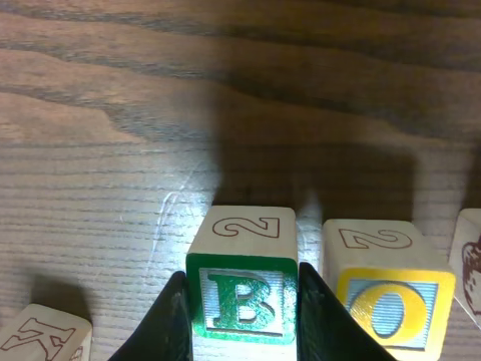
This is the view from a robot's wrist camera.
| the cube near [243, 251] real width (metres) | 0.029 |
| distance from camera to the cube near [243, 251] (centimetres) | 8.6 |
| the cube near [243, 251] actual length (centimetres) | 4.0 |
